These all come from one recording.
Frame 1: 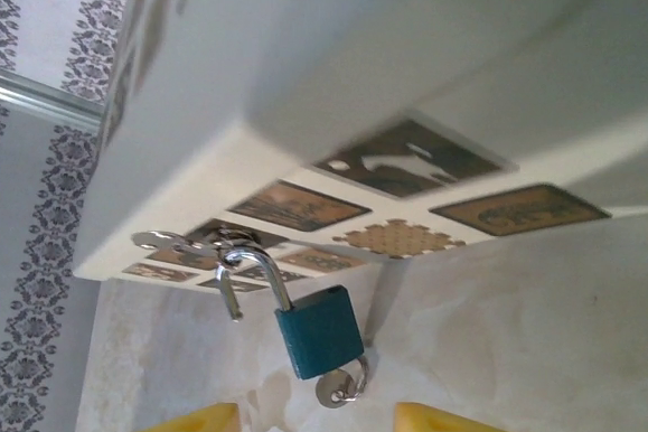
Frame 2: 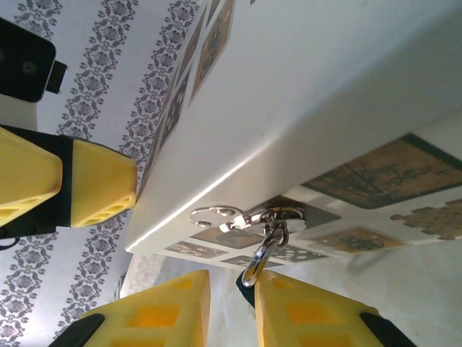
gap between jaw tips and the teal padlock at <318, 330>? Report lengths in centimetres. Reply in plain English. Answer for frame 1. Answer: Distance from the fingertips to the teal padlock at <318, 330>: 4.9 cm.
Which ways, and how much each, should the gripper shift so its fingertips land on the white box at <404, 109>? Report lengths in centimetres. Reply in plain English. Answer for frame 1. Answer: Along the gripper's own axes, the white box at <404, 109> is offset from the fingertips by 1.2 cm right, 6.5 cm up and 0.5 cm back.
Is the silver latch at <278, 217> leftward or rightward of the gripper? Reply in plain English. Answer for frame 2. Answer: Measured against the claw, the silver latch at <278, 217> lies right.
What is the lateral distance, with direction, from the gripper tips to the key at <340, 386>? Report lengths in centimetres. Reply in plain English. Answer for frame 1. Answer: For the fingers to line up with the key at <340, 386>, the hand should shift 0.9 cm right.
